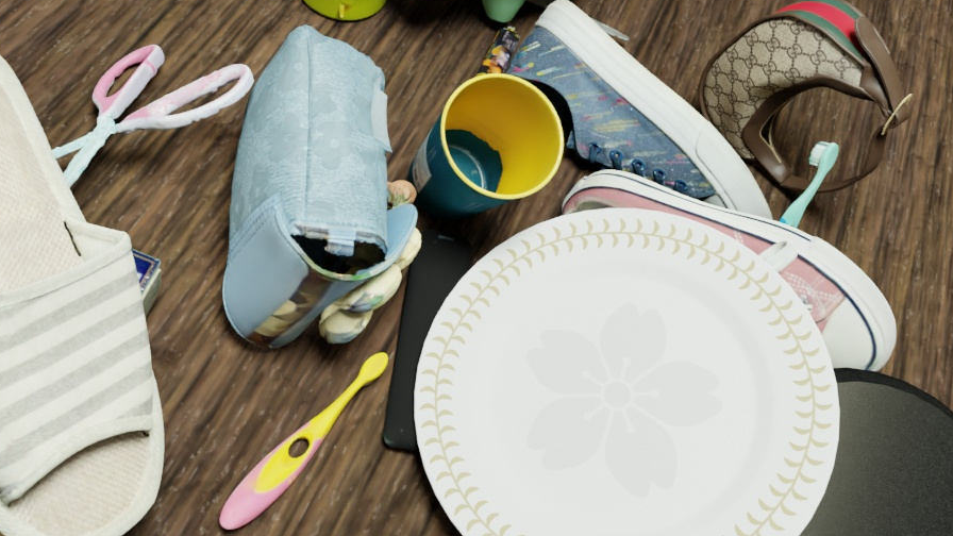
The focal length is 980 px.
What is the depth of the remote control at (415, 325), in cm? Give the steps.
Opposite edges: (450, 237), (388, 448)
Real span parallel to the image plane ≈ 14.0 cm
Span in the image = √((450 - 388)² + (448 - 237)²) = 220 px
Depth = focal length × real span / span in the image = 980 × 14.0 / 220 = 62.4 cm
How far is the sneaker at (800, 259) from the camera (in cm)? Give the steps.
Opposite edges: (584, 177), (892, 351)
Real span parallel to the image plane ≈ 23.6 cm
Span in the image = √((892 - 584)² + (351 - 177)²) = 354 px
Depth = focal length × real span / span in the image = 980 × 23.6 / 354 = 65.3 cm
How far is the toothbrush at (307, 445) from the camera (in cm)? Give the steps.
Opposite edges: (388, 358), (221, 527)
Real span parallel to the image plane ≈ 13.8 cm
Span in the image = √((388 - 221)² + (527 - 358)²) = 238 px
Depth = focal length × real span / span in the image = 980 × 13.8 / 238 = 56.8 cm
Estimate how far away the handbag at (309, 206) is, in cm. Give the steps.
Opposite edges: (309, 26), (281, 347)
Real span parallel to the image plane ≈ 20.2 cm
Span in the image = √((309 - 281)² + (347 - 26)²) = 322 px
Depth = focal length × real span / span in the image = 980 × 20.2 / 322 = 61.5 cm
